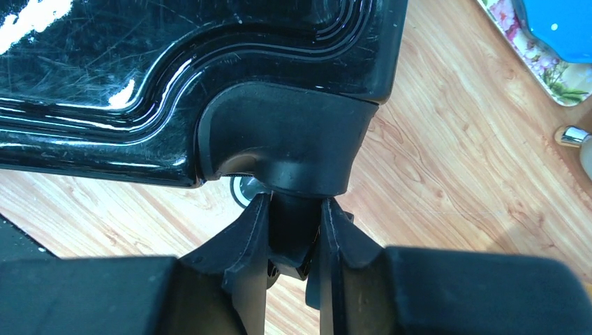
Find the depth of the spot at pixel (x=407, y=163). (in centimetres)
35.1 centimetres
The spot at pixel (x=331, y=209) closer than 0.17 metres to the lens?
yes
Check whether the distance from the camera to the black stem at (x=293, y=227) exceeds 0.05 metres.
yes
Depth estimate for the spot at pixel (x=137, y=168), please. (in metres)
0.111 metres
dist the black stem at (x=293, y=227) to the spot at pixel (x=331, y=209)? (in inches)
0.7 inches
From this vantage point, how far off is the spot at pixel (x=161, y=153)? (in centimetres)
11.1 centimetres
